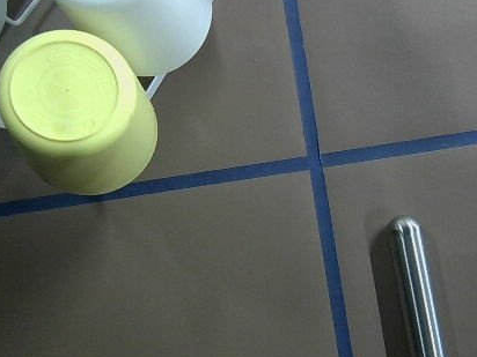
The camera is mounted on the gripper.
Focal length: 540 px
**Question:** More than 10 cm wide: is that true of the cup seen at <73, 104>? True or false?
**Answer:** False.

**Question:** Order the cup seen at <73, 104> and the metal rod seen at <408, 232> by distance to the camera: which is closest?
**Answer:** The cup.

